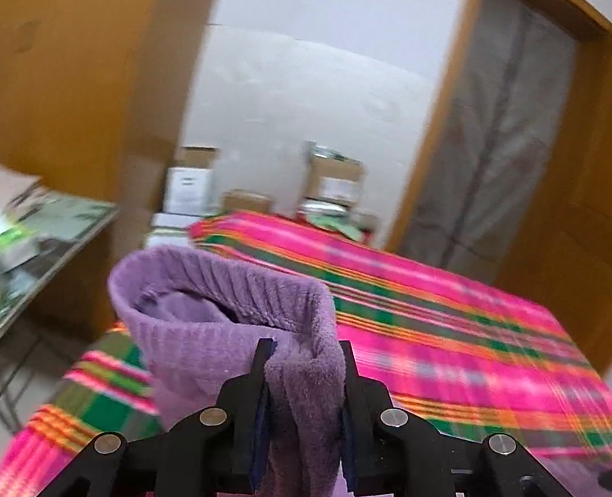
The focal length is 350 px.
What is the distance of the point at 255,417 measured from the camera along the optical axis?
0.08 metres

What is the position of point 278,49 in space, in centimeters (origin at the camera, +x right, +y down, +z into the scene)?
(-10.8, -78.1, 122.0)

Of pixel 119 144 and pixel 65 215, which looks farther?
pixel 119 144

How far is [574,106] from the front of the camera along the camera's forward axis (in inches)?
54.34

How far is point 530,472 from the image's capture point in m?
0.05

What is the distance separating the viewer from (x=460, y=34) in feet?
3.81

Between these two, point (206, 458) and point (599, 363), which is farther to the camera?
point (599, 363)

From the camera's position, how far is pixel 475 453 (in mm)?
64

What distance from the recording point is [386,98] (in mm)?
1294

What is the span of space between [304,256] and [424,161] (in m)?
1.02

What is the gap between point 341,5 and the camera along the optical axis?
1142 mm

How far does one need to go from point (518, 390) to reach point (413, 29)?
133.8 cm

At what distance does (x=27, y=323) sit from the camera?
1.01 meters

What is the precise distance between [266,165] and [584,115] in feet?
5.34

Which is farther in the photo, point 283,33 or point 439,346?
point 283,33

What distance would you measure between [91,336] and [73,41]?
3.217ft

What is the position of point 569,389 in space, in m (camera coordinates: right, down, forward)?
(0.422, 0.222, 0.411)

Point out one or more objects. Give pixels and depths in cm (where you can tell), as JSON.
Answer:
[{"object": "wooden wardrobe", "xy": [72, 67], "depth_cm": 70.1}, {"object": "bed", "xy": [453, 323], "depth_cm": 51.9}, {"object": "cluttered folding bench", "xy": [43, 243], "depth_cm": 60.1}, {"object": "purple garment", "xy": [220, 311]}]
